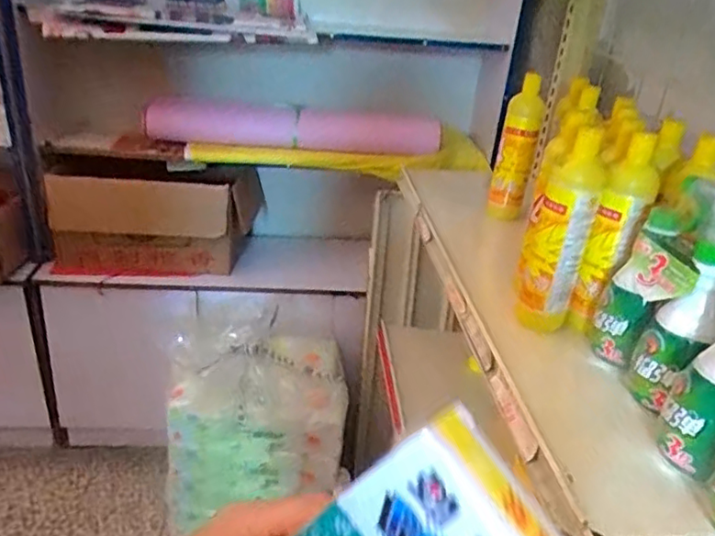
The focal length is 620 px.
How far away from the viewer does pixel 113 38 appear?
1258 millimetres

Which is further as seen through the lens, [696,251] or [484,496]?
[696,251]

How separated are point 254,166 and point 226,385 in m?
0.601

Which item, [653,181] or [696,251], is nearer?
[696,251]

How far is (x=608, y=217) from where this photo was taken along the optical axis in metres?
0.657

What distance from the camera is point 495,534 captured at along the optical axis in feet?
0.613

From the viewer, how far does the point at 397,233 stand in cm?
159.8

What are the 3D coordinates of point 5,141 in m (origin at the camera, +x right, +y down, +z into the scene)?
(-0.837, -0.301, 1.473)

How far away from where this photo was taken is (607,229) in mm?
663

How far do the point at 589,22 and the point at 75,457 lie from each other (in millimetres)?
1793

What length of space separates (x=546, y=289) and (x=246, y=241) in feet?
4.378

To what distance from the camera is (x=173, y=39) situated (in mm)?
1269

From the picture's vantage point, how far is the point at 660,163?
2.337ft

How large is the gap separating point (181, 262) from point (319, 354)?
44.1 cm

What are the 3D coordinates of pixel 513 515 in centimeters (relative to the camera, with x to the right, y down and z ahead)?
(4.7, 7.5, 18.8)

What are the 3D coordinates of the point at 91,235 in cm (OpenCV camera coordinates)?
(-66.9, -8.2, 155.4)

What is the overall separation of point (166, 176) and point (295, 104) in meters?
0.390

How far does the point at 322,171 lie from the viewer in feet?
5.470

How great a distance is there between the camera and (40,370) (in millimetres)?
1785

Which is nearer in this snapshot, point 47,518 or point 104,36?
point 104,36

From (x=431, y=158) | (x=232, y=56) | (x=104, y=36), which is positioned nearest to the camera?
(x=104, y=36)

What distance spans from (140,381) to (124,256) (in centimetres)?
40.5

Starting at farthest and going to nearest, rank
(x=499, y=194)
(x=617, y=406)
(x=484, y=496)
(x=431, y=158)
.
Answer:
(x=431, y=158), (x=499, y=194), (x=617, y=406), (x=484, y=496)
